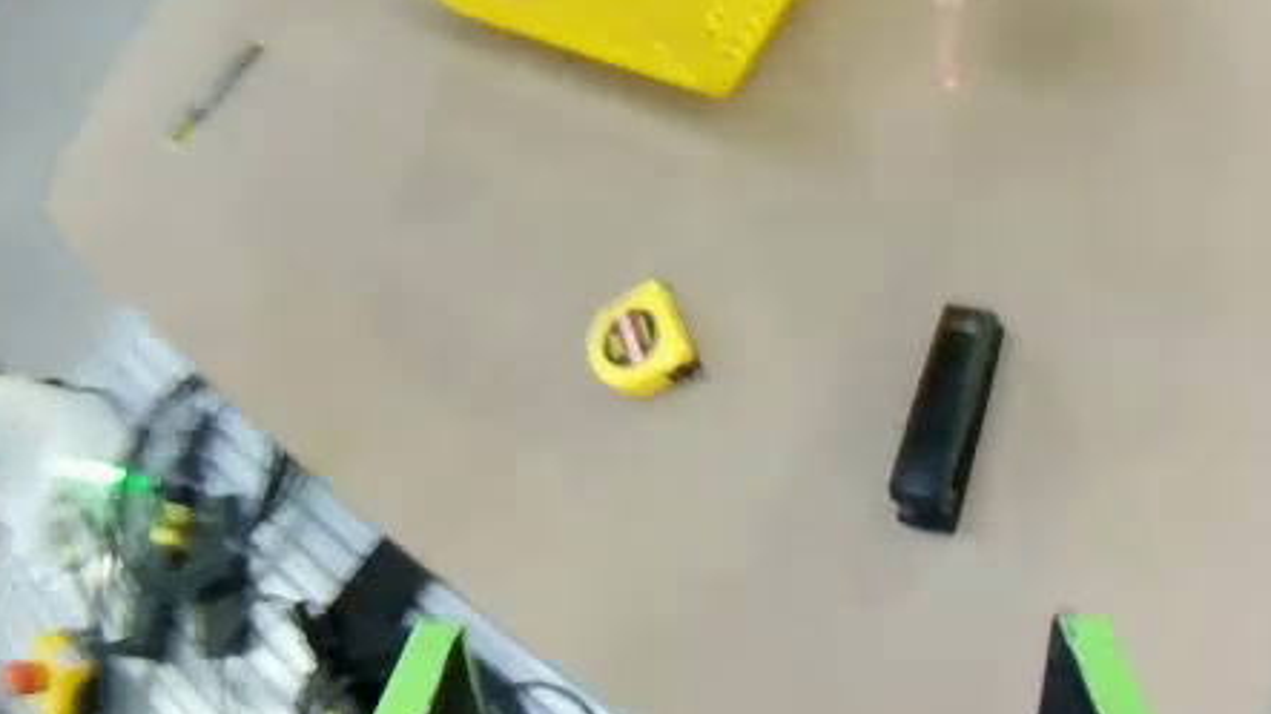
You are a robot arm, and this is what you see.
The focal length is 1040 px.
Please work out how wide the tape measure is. About 61 mm
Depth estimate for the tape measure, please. About 608 mm
